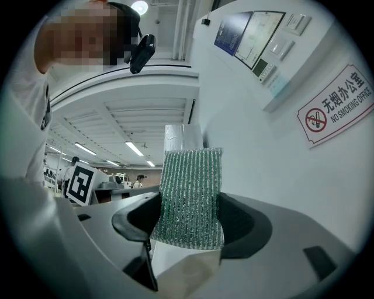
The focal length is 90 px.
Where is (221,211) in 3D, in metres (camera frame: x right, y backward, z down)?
(0.032, -0.071, 0.058)

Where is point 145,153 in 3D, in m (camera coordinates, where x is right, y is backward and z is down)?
(-1.919, -3.762, 0.174)

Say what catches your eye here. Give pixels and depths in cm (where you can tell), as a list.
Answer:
- sign (333, 107)
- scrubber (191, 196): 8.7 cm

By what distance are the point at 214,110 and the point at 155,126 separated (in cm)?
192.7

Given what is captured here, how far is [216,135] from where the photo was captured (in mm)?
709

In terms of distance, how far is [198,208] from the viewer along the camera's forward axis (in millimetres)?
80

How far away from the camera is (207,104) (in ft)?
2.848

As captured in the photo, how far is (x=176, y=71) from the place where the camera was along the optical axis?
109.1cm

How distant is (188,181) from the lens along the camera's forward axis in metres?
0.095

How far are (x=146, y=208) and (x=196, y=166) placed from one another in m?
0.065

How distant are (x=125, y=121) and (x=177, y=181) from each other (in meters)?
2.559

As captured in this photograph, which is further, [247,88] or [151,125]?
[151,125]

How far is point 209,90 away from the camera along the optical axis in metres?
0.821

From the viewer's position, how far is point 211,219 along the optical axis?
7.3 centimetres

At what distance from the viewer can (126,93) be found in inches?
41.61

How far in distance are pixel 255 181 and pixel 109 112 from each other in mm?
2644

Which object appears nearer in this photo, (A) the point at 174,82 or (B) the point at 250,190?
(B) the point at 250,190

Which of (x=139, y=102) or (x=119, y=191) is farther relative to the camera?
(x=139, y=102)
